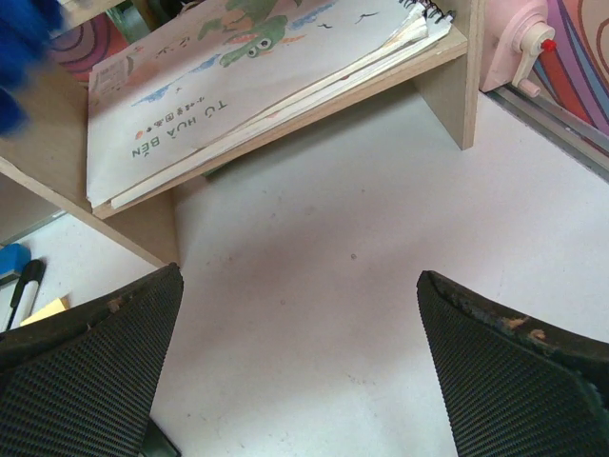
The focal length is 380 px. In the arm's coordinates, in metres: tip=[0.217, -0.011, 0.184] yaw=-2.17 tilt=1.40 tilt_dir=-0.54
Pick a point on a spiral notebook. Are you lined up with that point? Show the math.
Spiral notebook: at (223, 95)
Where the gripper would land if lowered straight down: (371, 361)
Error right in the picture ≈ -0.079 m
Error up in the picture ≈ 0.174 m
Picture right, in the arm's axes = (cos(yaw), sin(yaw)) = (cos(-2.17), sin(-2.17)) = (-0.564, -0.826)
Picture up, in the arm's axes = (-sin(yaw), cos(yaw)) = (0.826, -0.564)
Move = error right · picture right + error up · picture up = -0.079 · (-0.564, -0.826) + 0.174 · (0.826, -0.564) = (0.188, -0.033) m
New position = tip + move = (0.217, -0.011) + (0.188, -0.033) = (0.405, -0.044) m
Distance to move = √(0.188² + (-0.033)²) = 0.191 m
Lined up (within 0.02 m)? 0.191 ≥ 0.02, so no
